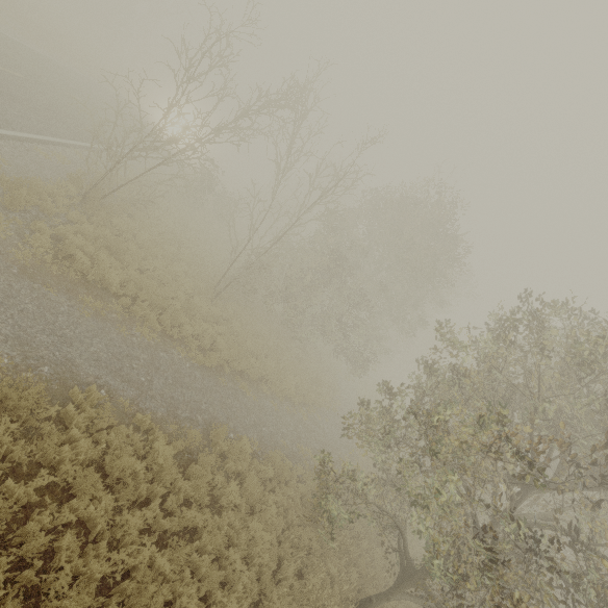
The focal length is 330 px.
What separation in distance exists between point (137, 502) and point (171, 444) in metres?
1.76

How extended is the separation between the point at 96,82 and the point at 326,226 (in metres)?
22.2

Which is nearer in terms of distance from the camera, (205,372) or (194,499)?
(194,499)

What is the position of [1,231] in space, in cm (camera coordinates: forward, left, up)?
(889, 799, 193)

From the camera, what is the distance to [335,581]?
10296 mm

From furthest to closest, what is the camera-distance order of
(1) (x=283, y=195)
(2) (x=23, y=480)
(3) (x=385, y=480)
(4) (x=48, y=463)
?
(1) (x=283, y=195)
(3) (x=385, y=480)
(4) (x=48, y=463)
(2) (x=23, y=480)

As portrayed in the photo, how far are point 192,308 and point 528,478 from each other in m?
12.2

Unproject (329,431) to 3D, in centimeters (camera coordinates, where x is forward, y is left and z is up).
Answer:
(1875, -143, -708)

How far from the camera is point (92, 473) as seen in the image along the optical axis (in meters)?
6.60

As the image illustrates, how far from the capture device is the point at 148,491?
7462 millimetres

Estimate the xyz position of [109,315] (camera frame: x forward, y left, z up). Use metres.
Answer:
(10.40, 5.99, -0.35)

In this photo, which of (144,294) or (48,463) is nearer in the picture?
(48,463)

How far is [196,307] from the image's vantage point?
1472 centimetres

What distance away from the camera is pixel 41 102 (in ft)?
50.2

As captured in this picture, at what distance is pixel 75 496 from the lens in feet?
21.0

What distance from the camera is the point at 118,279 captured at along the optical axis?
11.3 m

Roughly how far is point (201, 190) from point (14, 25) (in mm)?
13788

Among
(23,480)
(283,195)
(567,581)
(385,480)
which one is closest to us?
(23,480)

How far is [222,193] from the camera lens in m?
27.3

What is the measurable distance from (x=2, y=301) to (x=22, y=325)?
0.71 meters

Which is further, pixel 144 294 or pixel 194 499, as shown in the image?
pixel 144 294
